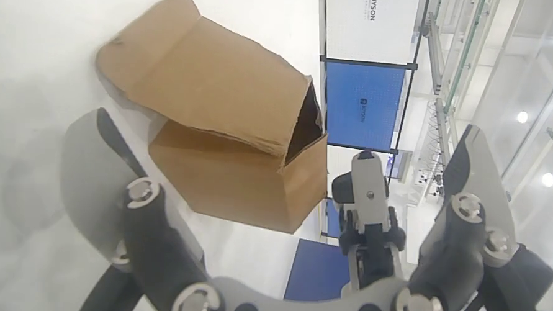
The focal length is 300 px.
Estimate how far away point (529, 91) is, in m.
5.012
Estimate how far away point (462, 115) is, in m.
6.464
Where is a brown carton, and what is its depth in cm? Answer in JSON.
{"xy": [241, 143], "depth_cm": 16.5}
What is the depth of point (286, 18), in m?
0.388
